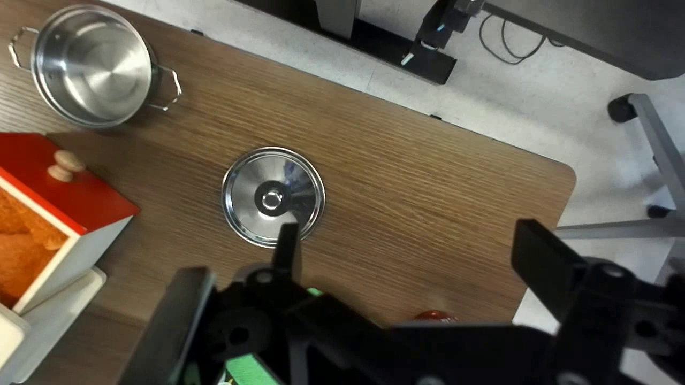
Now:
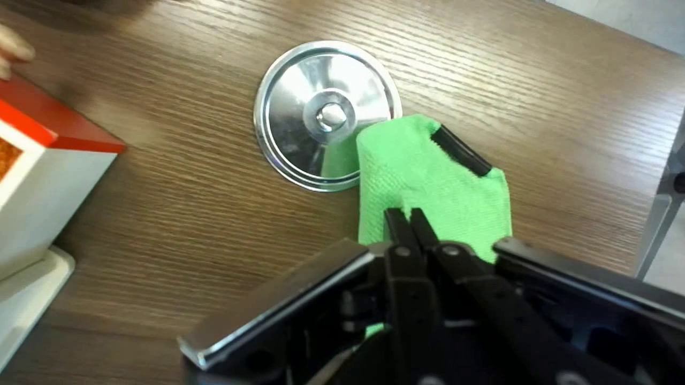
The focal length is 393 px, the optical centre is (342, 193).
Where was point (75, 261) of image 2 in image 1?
[106, 276]
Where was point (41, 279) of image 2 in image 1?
[86, 287]
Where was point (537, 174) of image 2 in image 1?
[431, 248]
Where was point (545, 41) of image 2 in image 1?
[442, 151]
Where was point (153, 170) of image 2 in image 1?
[156, 224]
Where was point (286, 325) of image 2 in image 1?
on the gripper
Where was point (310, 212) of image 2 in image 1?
[257, 260]
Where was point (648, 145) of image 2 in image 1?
hidden
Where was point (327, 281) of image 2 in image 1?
on the gripper
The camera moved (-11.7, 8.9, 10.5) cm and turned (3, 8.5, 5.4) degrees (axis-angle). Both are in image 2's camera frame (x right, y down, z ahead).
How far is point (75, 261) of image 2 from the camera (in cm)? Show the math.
In image 1: (106, 276)
Lens distortion: small
Corrected for the turn = (106, 276) rotated by (-3, -8.5, -5.4) degrees = (25, 336)
Shift in y = 336 - 261 = 75 px
Pixels from centre = 336 - 193 = 143 px
Depth = (focal length * move down - pixels from centre * move ahead) / shift = (393 * 8.9 - 143 * 10.5) / 75 = (3497.7 - 1501.5) / 75 = 1996.2 / 75 = 26.6 cm
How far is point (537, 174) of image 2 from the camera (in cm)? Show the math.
In image 1: (431, 248)
Lens distortion: small
Corrected for the turn = (431, 248) rotated by (-3, -8.5, -5.4) degrees = (377, 262)
Shift in x = 377 - 537 = -160 px
Pixels from centre = 377 - 342 = 35 px
Depth = (focal length * move right - pixels from centre * move ahead) / shift = (393 * (-11.7) - 35 * 10.5) / (-160) = (-4598.1 - 367.5) / (-160) = -4965.6 / (-160) = 31.0 cm
